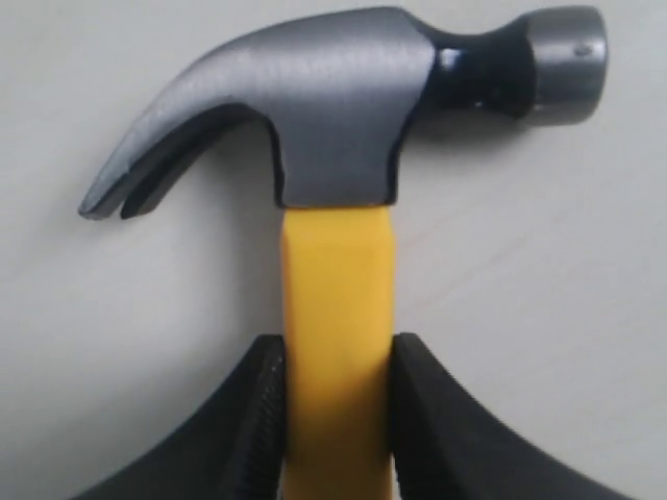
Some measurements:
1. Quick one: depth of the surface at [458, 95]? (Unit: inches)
The camera is 3.9 inches from the surface at [458, 95].
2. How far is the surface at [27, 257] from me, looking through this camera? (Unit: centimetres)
Approximately 14.6 centimetres.
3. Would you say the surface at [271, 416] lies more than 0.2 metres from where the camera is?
No
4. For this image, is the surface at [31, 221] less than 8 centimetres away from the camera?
No
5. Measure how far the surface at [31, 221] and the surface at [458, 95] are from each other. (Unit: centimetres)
About 11.9 centimetres apart.
